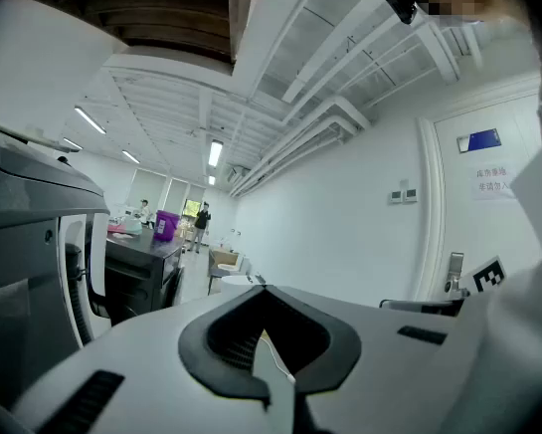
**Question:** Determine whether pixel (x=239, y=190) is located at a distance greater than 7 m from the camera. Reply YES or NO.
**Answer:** NO

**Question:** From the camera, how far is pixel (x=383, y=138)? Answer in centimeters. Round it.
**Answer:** 109 cm

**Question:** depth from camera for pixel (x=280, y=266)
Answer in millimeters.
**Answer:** 2183 mm

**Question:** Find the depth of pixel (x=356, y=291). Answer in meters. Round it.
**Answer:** 1.09 m

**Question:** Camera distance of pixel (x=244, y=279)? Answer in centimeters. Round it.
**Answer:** 245 cm

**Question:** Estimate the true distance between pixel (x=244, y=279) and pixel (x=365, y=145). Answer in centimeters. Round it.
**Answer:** 251 cm

